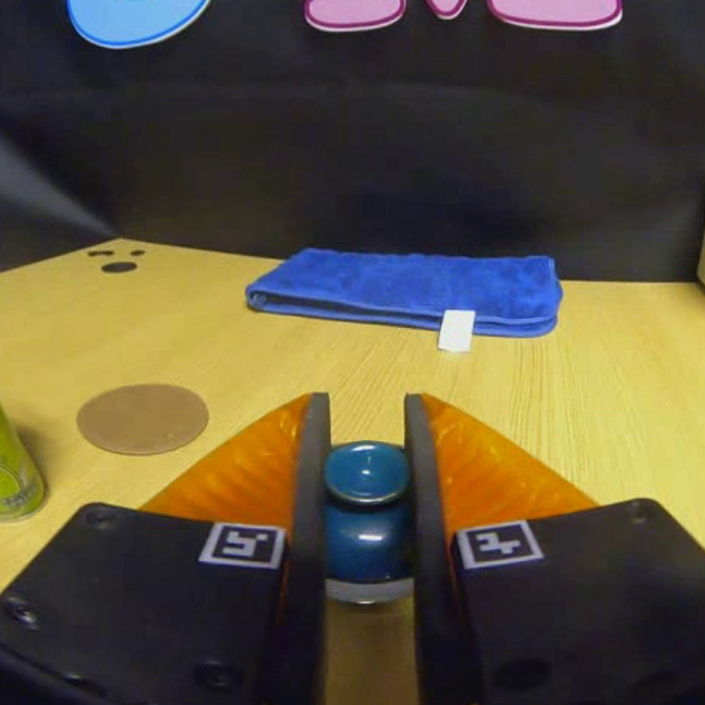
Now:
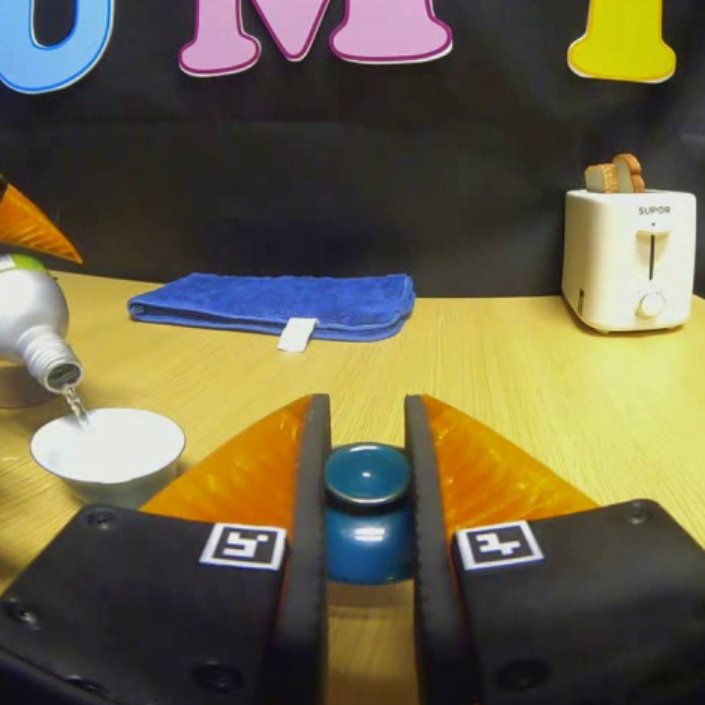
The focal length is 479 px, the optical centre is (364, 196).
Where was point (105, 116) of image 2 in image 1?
[210, 73]
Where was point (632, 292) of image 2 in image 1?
out of view
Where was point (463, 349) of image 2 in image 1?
[628, 346]
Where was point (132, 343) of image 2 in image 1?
[264, 342]
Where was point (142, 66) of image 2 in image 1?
[257, 19]
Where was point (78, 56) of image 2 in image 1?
[177, 5]
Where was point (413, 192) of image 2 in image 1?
[567, 170]
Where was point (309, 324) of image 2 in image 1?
[467, 317]
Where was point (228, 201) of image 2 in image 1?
[358, 172]
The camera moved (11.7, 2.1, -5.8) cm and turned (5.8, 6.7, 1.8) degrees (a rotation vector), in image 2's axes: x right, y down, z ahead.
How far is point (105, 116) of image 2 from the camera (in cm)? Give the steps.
Match in image 1: (210, 73)
Lens distortion: too large to triangulate
Depth by eye: about 65.9 cm
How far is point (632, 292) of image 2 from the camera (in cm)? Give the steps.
Match in image 1: out of view, so can't triangulate
Depth by eye: about 42.5 cm
